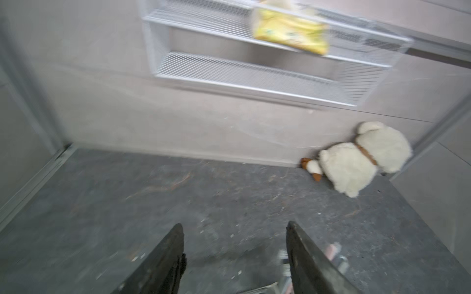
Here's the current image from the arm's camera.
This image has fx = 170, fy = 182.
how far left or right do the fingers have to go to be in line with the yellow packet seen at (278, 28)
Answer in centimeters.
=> Best guess: 6.7 cm right.
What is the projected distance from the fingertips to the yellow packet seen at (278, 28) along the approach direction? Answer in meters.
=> About 0.237 m, forward only.
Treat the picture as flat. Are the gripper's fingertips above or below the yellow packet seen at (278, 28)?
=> In the picture, the gripper's fingertips are below the yellow packet seen at (278, 28).
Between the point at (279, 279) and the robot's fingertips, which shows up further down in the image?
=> The point at (279, 279) is further down in the image.
